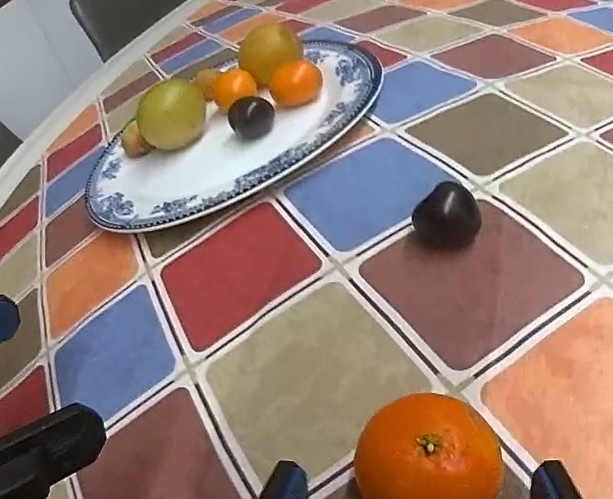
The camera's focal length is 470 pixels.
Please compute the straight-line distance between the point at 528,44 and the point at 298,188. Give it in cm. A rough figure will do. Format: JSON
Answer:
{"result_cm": 22}
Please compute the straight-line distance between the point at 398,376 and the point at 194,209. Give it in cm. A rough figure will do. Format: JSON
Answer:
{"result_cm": 14}
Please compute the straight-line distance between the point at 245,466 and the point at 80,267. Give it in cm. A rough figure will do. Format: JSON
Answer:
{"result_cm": 19}
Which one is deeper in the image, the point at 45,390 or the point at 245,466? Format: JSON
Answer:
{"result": "point at 45,390"}
